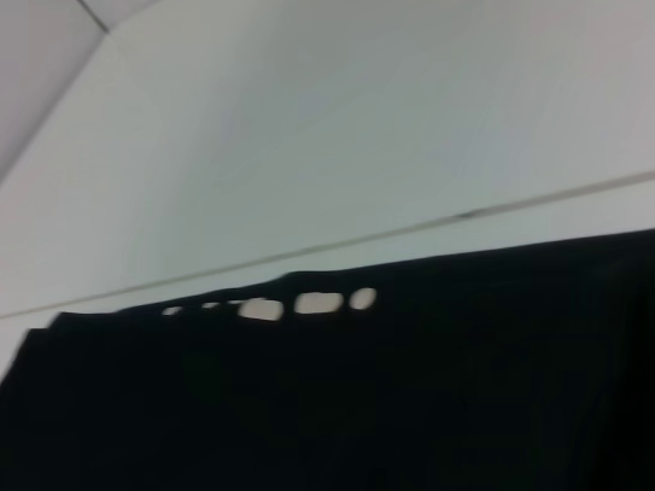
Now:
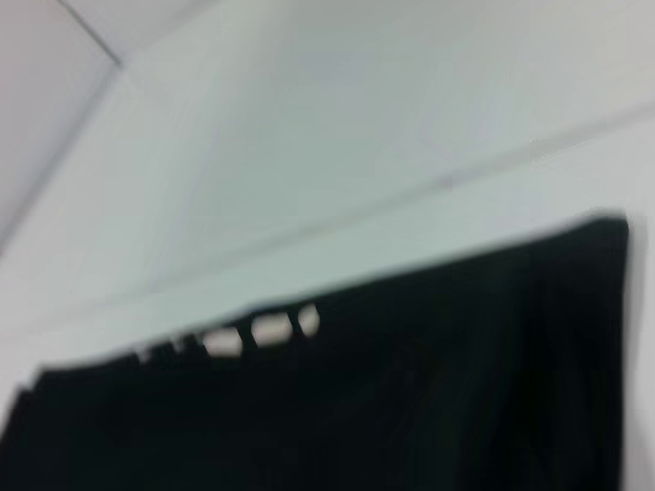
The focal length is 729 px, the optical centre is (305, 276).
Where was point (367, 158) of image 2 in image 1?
[376, 177]
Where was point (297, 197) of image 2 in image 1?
[296, 211]
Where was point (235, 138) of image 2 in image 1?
[230, 133]
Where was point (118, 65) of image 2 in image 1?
[105, 33]
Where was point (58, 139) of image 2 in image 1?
[37, 109]
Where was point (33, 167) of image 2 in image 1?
[8, 138]
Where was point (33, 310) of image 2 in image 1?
[1, 300]
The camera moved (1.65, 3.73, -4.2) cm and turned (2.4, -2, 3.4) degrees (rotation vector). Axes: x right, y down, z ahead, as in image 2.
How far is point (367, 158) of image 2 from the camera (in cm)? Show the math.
Match in image 1: (376, 177)
Lens distortion: small
With the camera's turn undone = (376, 177) rotated by (-2.4, 2, -3.4) degrees = (396, 203)
Shift in y = 203 - 158 = 45 px
Pixels from centre = 203 - 276 = -73 px
Depth = (focal length * move down - pixels from centre * move ahead) / shift = (729 * 3.73 - (-73) * (-4.2)) / 45 = (2719.17 - 306.6) / 45 = 2412.57 / 45 = 53.6 cm
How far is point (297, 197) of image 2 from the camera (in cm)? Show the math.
Match in image 1: (296, 211)
Lens distortion: small
With the camera's turn undone = (296, 211) rotated by (-2.4, 2, -3.4) degrees = (319, 242)
Shift in y = 242 - 197 = 45 px
Pixels from centre = 242 - 276 = -34 px
Depth = (focal length * move down - pixels from centre * move ahead) / shift = (729 * 3.73 - (-34) * (-4.2)) / 45 = (2719.17 - 142.8) / 45 = 2576.37 / 45 = 57.3 cm
